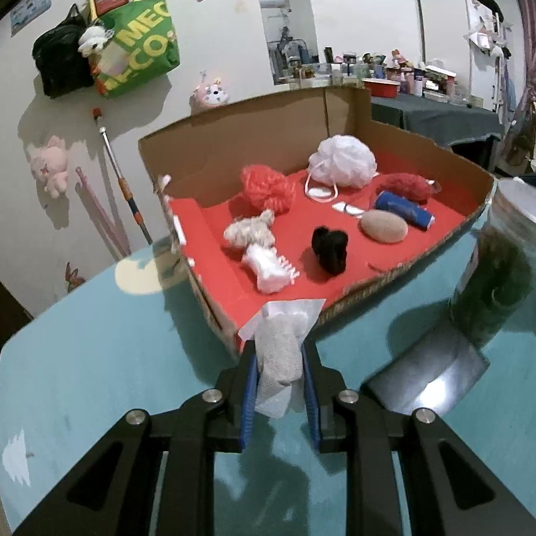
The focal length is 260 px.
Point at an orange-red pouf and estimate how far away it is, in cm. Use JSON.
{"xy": [266, 188], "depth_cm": 28.3}
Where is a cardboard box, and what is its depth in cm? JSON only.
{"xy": [236, 119], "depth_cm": 28.6}
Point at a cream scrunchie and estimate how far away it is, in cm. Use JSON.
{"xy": [247, 232], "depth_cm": 23.4}
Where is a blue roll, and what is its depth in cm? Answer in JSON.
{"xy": [403, 209], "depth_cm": 26.9}
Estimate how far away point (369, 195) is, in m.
0.32
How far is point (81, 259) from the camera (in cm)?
100.5
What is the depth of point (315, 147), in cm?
37.3
